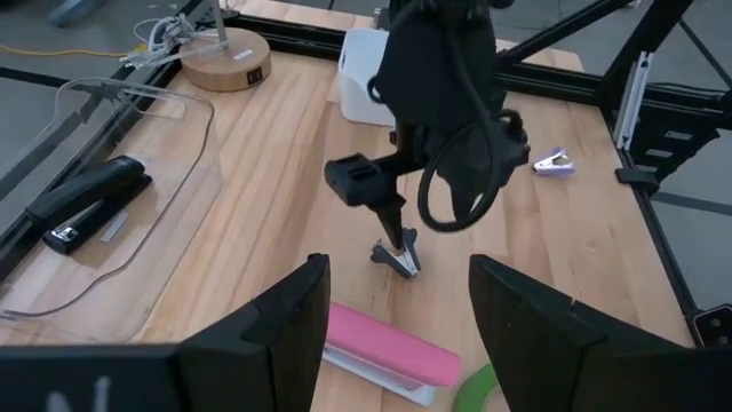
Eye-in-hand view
Q: Length of the straight line joining the surface at (x=140, y=18) and the surface at (x=143, y=244)?
A: 249 centimeters B: 133 centimeters C: 468 centimeters
A: A
Q: Need depth of the surface at (x=368, y=18) from the camera.
A: 159 centimeters B: 36 centimeters C: 76 centimeters
A: C
Q: Tell me which of the surface at (x=231, y=143) and the surface at (x=143, y=244) sits nearer to the lens.
A: the surface at (x=143, y=244) B: the surface at (x=231, y=143)
A: A
Q: Which object lies further away from the lens, the surface at (x=420, y=98) or the surface at (x=516, y=81)?
A: the surface at (x=516, y=81) B: the surface at (x=420, y=98)
A: A
Q: In terms of distance from the camera, by what margin does the surface at (x=140, y=18) exceed the surface at (x=151, y=168)?
A: 371 centimeters B: 178 centimeters
A: B
